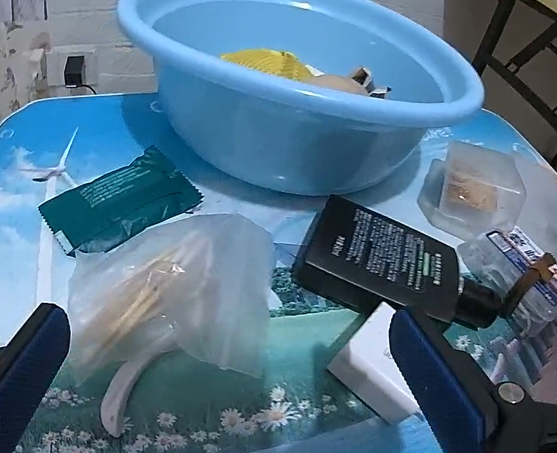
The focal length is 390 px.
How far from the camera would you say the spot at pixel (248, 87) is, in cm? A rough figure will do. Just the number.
15
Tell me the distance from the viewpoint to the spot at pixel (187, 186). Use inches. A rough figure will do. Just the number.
9
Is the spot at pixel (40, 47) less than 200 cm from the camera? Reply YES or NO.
YES
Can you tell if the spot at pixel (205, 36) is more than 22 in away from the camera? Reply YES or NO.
NO
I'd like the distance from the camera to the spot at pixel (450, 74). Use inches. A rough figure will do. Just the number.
10
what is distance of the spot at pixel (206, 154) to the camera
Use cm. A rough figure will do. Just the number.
23
